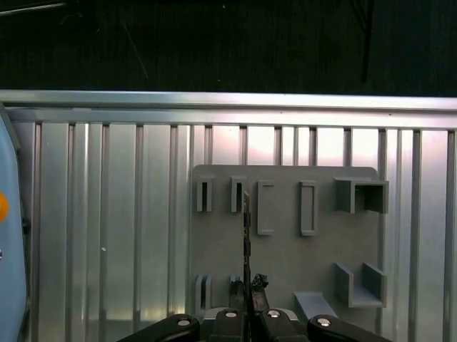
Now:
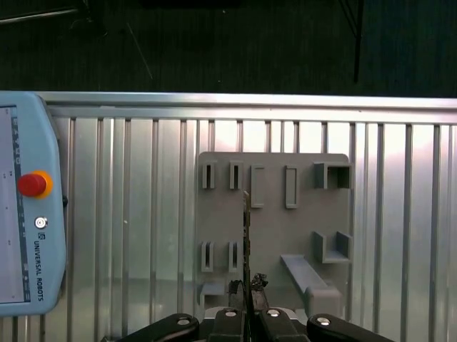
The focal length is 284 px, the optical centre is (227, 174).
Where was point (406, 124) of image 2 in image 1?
[448, 130]
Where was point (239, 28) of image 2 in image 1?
[240, 23]
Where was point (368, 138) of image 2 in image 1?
[401, 148]
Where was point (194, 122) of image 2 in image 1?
[187, 127]
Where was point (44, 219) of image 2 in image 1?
out of view
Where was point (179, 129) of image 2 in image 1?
[169, 136]
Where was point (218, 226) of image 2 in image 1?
[217, 256]
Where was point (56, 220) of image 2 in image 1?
[13, 252]
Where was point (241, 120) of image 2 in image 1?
[245, 126]
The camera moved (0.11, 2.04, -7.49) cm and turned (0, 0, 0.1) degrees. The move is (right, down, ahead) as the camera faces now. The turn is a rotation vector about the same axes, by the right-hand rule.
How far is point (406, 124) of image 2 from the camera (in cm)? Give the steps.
In image 1: (448, 130)
Lens distortion: small
Without the rotation = (448, 130) rotated by (0, 0, -0.1) degrees = (448, 130)
Parallax in x = 448 - 406 = 42 px
Pixels from centre = 448 - 227 = 221 px
Depth = (focal length × move right - pixels from centre × move ahead) / parallax = (284 × 0.11 - 221 × (-7.49)) / 42 = (31.24 - (-1655.29)) / 42 = 1686.53 / 42 = 40.2 cm
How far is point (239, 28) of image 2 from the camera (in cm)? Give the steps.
In image 1: (240, 23)
Lens distortion: small
Without the rotation = (240, 23) rotated by (0, 0, -0.1) degrees = (240, 23)
Parallax in y = 23 - 28 = -5 px, too small to triangulate
Estimated depth ≈ 119.6 cm
